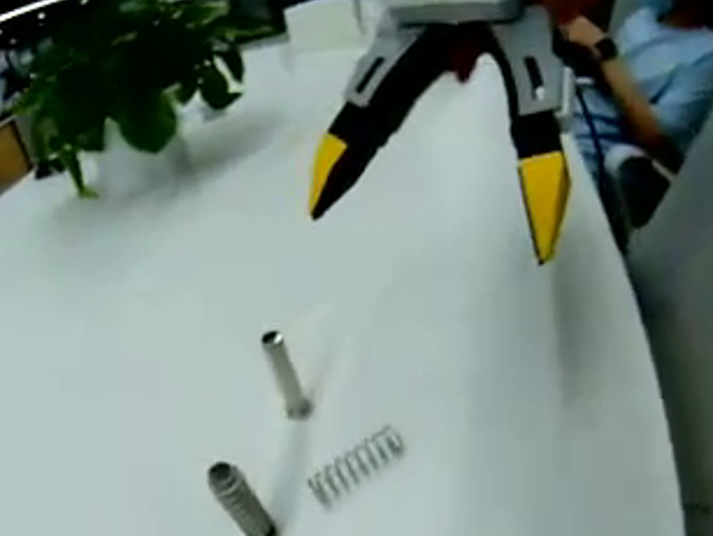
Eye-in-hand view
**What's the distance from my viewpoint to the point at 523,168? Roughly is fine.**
0.22 m

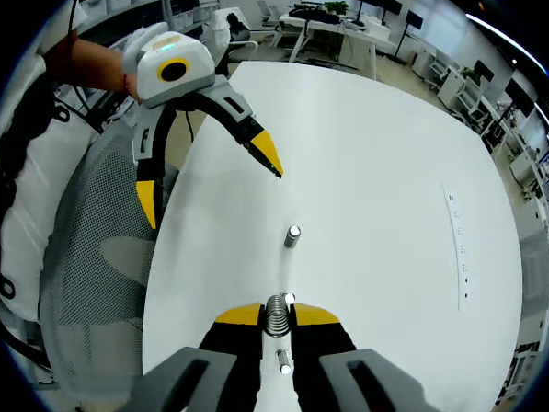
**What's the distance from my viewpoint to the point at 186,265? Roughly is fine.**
0.26 m

